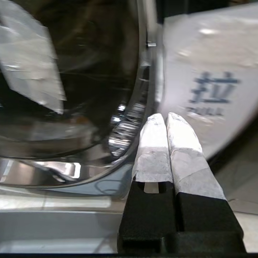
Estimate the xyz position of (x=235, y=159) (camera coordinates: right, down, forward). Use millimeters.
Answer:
(185, 52, 388)

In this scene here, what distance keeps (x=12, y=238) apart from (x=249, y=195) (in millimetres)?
543

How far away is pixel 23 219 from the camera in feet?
1.295

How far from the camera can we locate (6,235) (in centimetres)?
50.8

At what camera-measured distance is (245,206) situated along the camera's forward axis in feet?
1.848

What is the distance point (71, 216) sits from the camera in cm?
38.0

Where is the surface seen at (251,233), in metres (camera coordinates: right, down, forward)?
(0.345, 0.294, 0.622)

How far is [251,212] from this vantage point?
2.003 ft

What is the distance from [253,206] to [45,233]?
49.7 centimetres

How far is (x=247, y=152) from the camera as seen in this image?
0.356 m

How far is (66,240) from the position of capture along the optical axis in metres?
0.581

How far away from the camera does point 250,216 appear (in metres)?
0.645
